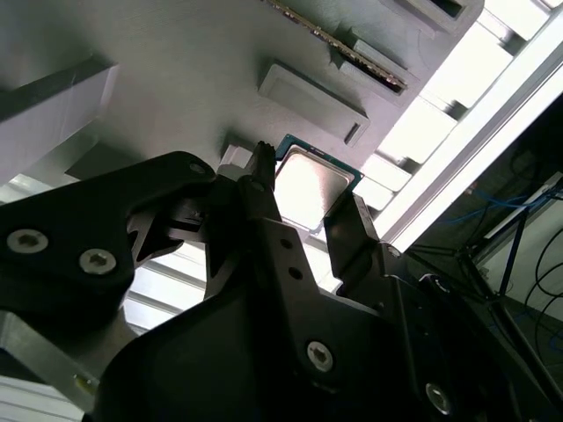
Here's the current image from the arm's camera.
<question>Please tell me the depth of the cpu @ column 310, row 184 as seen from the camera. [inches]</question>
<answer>6.1</answer>
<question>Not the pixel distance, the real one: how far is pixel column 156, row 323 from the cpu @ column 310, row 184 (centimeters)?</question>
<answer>21.7</answer>
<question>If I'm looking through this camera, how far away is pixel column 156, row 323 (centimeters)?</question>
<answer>29.8</answer>
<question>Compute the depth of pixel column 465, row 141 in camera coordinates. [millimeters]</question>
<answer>205</answer>
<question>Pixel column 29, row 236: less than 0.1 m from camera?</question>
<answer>yep</answer>
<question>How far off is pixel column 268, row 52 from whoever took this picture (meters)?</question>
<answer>0.172</answer>
